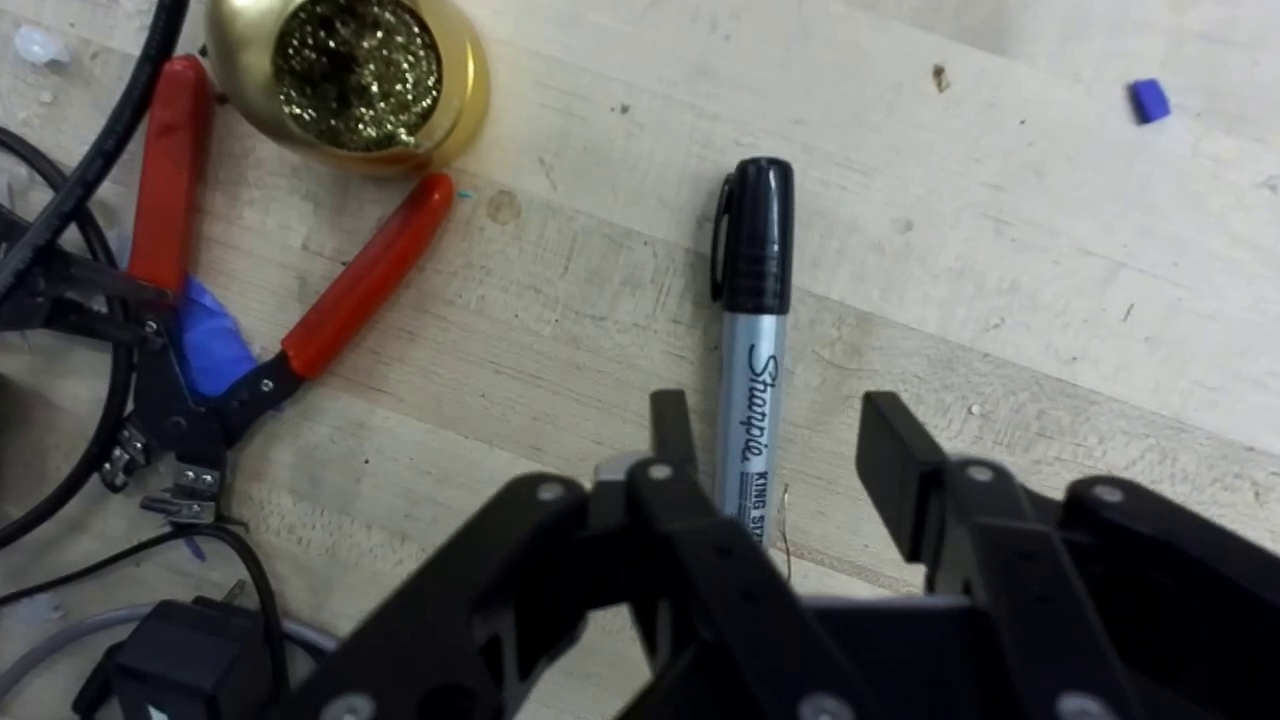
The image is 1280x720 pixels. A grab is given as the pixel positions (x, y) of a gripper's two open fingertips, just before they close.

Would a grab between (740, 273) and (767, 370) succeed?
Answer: No

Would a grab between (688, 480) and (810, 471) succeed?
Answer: No

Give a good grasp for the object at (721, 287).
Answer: [[689, 346], [816, 347]]

